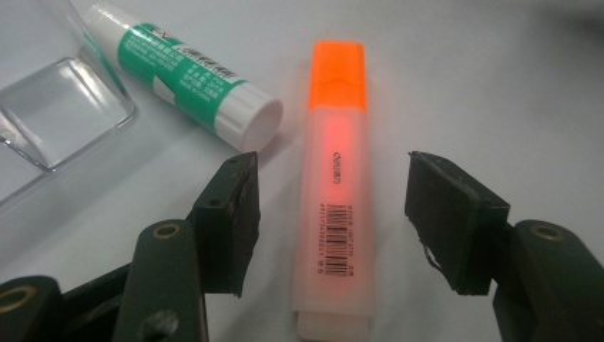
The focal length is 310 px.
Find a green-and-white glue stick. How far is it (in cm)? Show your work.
Location: (185, 76)
Endpoints: (163, 97), (194, 50)
Span in pixels = sqrt((194 - 163)^2 + (97 - 50)^2) = 56 px
Physical span: about 2.3 cm
Depth = focal length * physical span / span in pixels = 310 * 2.3 / 56 = 12.7 cm
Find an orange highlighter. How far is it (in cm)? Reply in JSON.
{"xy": [335, 198], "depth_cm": 10.5}
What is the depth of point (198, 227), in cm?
6.7
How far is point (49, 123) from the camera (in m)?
0.13
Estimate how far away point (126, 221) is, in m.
0.12
